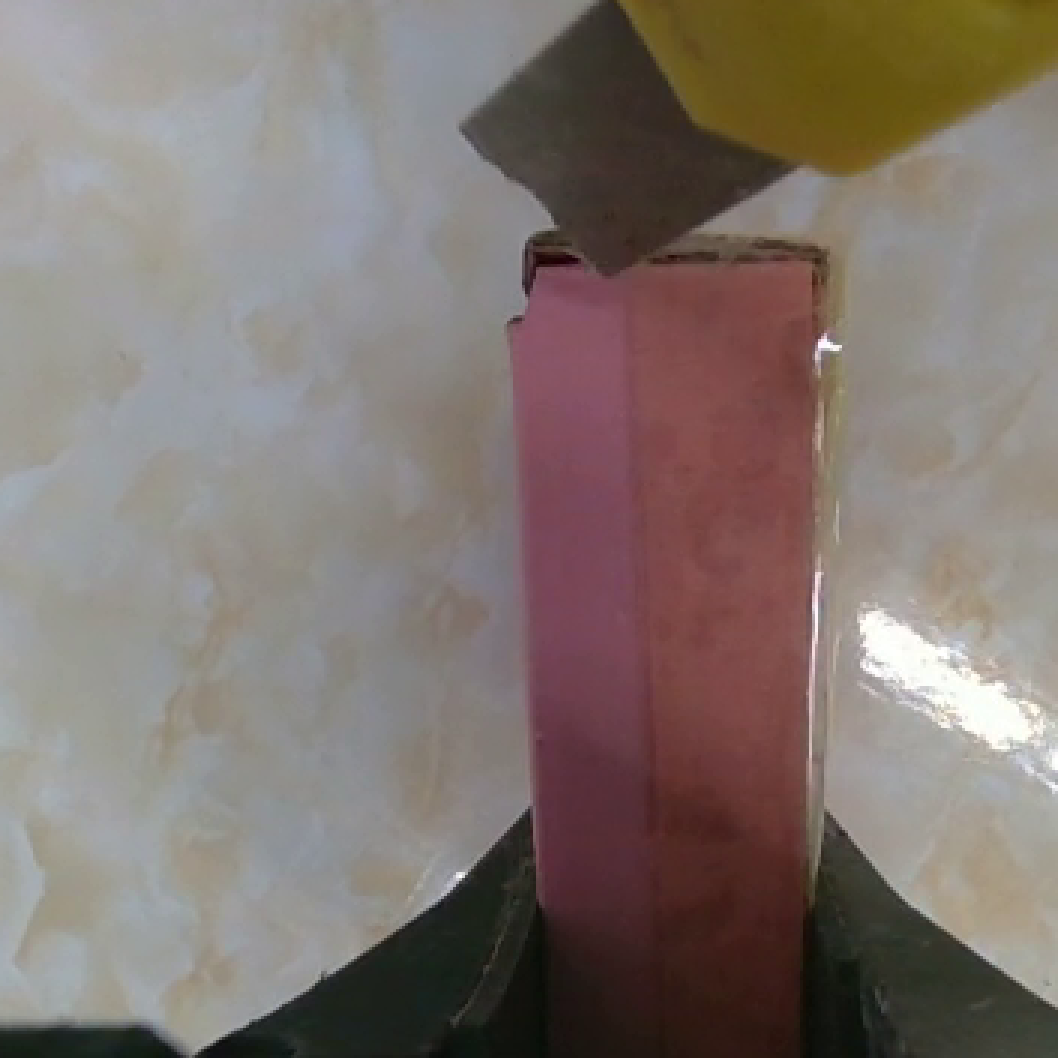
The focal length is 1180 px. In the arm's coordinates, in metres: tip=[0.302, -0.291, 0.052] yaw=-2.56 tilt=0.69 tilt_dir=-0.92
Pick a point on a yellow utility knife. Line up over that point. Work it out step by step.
Yellow utility knife: pixel (720, 79)
Where the gripper would land: (679, 832)
Offset right in the picture ≈ 0.008 m
Offset up in the picture ≈ 0.065 m
Picture right, in the arm's axes = (cos(yaw), sin(yaw)) = (cos(-2.56), sin(-2.56)) = (-0.836, -0.549)
Picture up, in the arm's axes = (-sin(yaw), cos(yaw)) = (0.549, -0.836)
Move = offset right · picture right + offset up · picture up = 0.008 · (-0.836, -0.549) + 0.065 · (0.549, -0.836) = (0.029, -0.059) m
Goal = tip + move = (0.302, -0.291) + (0.029, -0.059) = (0.331, -0.350) m
Distance to move = √(0.029² + (-0.059)²) = 0.066 m
Lined up before moving (within 0.02 m)? 0.066 ≥ 0.02, so no
